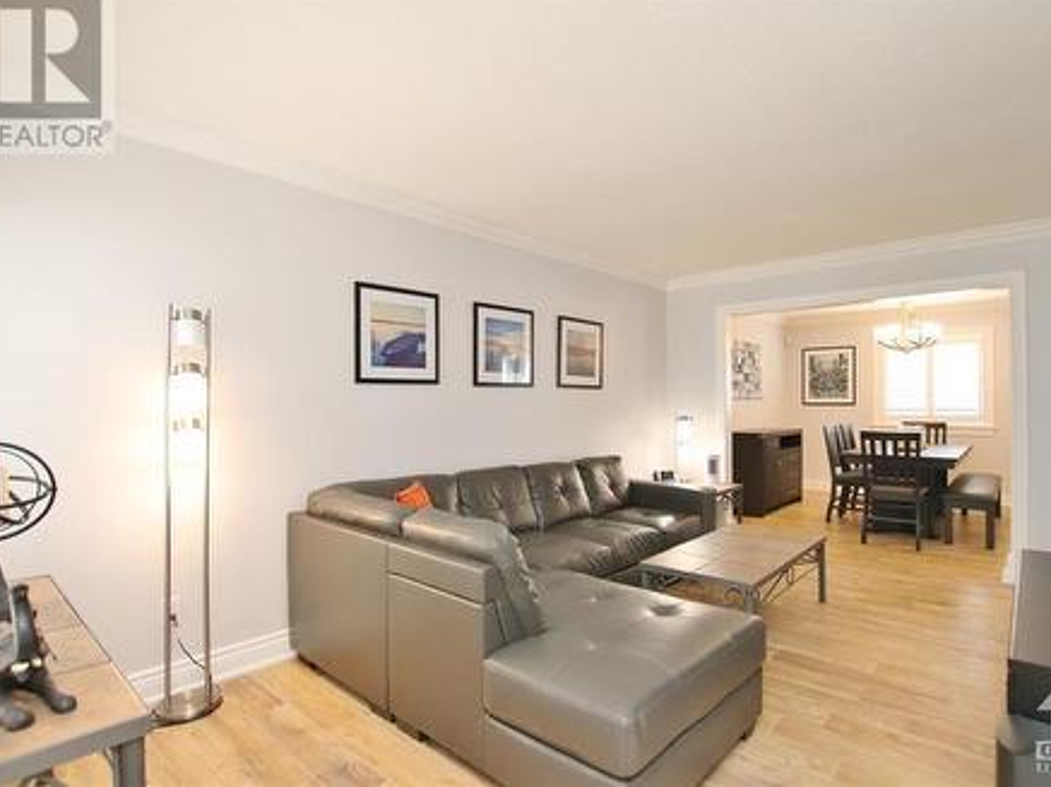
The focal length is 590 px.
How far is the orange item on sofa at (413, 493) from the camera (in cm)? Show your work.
Edge pixels: (394, 496), (431, 497)
Real size: about 18.9 cm
Apparent size = sqrt((431 - 394)^2 + (497 - 496)^2) = 37 px
Distance from the camera = focal length * real size / apparent size = 590 * 18.9 / 37 = 301.4 cm
